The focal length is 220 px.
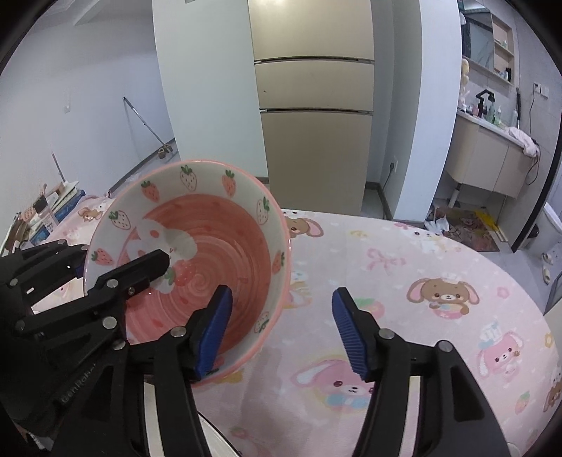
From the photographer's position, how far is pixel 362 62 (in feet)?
2.075

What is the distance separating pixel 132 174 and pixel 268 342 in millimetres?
3058

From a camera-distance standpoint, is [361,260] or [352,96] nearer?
[361,260]

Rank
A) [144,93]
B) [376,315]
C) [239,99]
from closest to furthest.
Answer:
[376,315] → [239,99] → [144,93]

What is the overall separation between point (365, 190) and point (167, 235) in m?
1.676

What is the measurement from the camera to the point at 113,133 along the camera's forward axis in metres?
1.871

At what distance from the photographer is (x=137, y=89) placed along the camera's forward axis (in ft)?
6.447

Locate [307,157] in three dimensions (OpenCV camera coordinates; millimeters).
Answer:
(135, -381, 1007)

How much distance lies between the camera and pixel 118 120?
1.877 meters

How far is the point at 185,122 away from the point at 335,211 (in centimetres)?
136.7

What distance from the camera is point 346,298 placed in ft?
0.332

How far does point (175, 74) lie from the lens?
1157 mm

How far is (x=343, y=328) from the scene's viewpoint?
95 mm

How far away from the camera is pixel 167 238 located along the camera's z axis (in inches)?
5.43

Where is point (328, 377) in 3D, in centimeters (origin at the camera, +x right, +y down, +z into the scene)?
(3.7, 10.7, 13.4)

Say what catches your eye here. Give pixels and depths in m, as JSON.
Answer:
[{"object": "round table", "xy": [439, 281], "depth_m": 0.183}, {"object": "beige fridge", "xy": [316, 98], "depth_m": 0.795}, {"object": "white pillar", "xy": [207, 88], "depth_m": 1.245}]

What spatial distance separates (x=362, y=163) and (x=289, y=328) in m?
0.992

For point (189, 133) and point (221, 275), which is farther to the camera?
point (189, 133)
